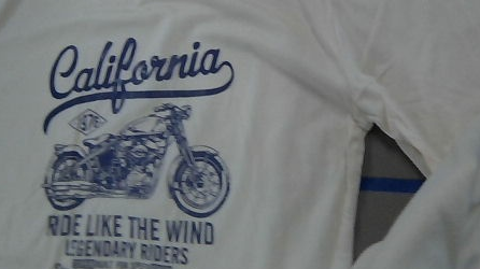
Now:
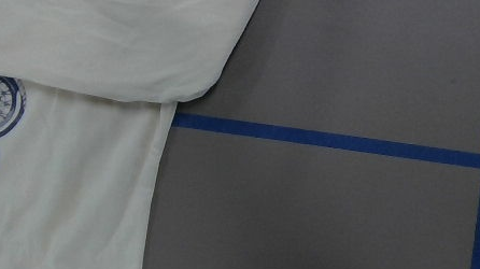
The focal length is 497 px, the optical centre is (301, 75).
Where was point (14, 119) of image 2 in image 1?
[223, 197]
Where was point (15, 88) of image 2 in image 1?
[220, 169]
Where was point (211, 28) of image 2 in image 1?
[385, 94]
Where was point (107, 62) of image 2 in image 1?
[295, 138]
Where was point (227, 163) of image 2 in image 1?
hidden
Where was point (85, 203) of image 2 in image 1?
out of view
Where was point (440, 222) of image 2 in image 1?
out of view
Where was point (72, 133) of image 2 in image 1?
[273, 205]
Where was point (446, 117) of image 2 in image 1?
out of view
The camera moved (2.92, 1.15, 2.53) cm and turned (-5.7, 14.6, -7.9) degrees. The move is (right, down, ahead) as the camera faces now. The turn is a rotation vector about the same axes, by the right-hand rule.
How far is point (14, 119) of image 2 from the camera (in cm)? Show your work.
In image 1: (223, 197)
Lens distortion: small
Without the rotation = (223, 197) rotated by (5.7, -14.6, 7.9) degrees = (74, 132)
Shift in x = 74 - 14 = 60 px
Pixels from centre = 74 - 301 = -227 px
Depth = (focal length * move right - pixels from centre * move ahead) / shift = (497 * 2.92 - (-227) * 2.53) / 60 = (1451.24 - (-574.31)) / 60 = 2025.55 / 60 = 33.8 cm
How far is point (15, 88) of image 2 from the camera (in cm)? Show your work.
In image 1: (220, 169)
Lens distortion: small
Without the rotation = (220, 169) rotated by (5.7, -14.6, 7.9) degrees = (74, 102)
Shift in x = 74 - 15 = 59 px
Pixels from centre = 74 - 301 = -227 px
Depth = (focal length * move right - pixels from centre * move ahead) / shift = (497 * 2.92 - (-227) * 2.53) / 59 = (1451.24 - (-574.31)) / 59 = 2025.55 / 59 = 34.3 cm
